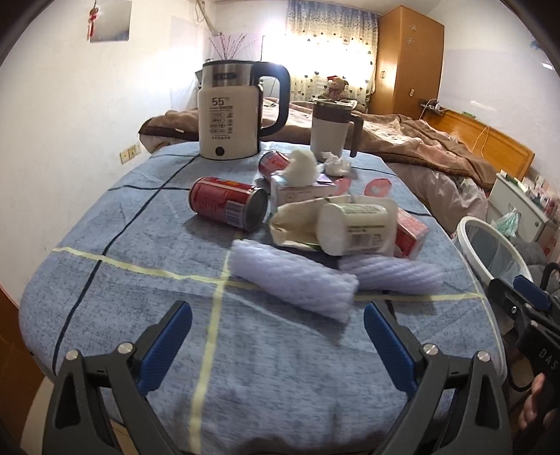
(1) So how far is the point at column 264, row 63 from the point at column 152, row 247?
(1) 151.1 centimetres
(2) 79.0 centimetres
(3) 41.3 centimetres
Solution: 3
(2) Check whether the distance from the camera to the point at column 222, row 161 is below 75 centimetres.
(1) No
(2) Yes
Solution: 2
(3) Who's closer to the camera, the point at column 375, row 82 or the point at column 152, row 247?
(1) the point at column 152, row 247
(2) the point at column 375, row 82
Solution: 1
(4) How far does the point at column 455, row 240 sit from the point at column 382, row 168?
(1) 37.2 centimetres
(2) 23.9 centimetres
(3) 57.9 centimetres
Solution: 2
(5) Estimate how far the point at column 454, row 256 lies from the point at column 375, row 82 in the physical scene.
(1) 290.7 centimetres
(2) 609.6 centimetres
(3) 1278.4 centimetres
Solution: 1
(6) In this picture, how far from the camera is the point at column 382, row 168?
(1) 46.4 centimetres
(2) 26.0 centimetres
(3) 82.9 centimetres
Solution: 1
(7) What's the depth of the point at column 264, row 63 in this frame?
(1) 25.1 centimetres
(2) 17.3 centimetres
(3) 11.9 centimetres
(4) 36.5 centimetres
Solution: 4
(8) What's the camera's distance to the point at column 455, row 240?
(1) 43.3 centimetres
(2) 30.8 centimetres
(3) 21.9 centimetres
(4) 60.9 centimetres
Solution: 2
